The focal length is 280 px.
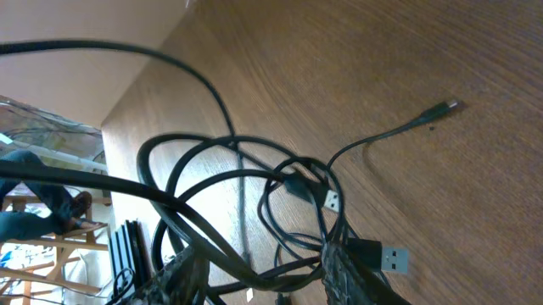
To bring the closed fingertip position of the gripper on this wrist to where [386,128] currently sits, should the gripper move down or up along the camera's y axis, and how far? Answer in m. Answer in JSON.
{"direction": "up", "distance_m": 0.060}

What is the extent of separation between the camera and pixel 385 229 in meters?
0.26

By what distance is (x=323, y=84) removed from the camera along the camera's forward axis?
354 mm

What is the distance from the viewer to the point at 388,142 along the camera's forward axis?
11.22 inches

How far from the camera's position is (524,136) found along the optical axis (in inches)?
8.82

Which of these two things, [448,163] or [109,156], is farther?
[109,156]

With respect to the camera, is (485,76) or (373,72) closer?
(485,76)

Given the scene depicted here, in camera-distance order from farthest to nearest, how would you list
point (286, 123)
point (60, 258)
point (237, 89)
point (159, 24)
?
point (60, 258), point (159, 24), point (237, 89), point (286, 123)

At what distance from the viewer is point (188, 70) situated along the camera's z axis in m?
0.55

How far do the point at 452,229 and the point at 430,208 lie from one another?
0.90 inches

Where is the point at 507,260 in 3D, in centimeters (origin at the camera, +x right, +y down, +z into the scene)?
(18.1, 8.2, 20.7)

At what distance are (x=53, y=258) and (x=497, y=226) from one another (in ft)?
8.26

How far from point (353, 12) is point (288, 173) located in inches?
9.08

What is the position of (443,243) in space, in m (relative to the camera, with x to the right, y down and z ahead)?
(0.148, 0.078, 0.232)

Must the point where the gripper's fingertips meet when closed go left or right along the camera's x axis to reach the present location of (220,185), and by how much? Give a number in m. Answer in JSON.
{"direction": "left", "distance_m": 0.071}

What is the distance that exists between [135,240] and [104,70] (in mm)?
405

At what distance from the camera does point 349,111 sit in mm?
321

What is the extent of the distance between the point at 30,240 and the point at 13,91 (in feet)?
4.01

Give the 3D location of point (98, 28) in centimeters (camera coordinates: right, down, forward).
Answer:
(-35.7, -25.9, 57.2)

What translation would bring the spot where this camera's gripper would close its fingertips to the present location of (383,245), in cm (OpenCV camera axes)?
(10.7, 5.3, 16.3)

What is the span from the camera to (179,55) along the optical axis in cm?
59.0

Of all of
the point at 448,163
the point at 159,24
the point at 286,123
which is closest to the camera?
the point at 448,163

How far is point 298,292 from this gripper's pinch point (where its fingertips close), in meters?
0.23

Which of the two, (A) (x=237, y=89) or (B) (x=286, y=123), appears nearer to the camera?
(B) (x=286, y=123)

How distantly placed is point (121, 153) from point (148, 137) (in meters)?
0.09

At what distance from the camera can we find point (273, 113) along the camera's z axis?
38.6cm

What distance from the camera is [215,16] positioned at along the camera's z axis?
55.9 cm
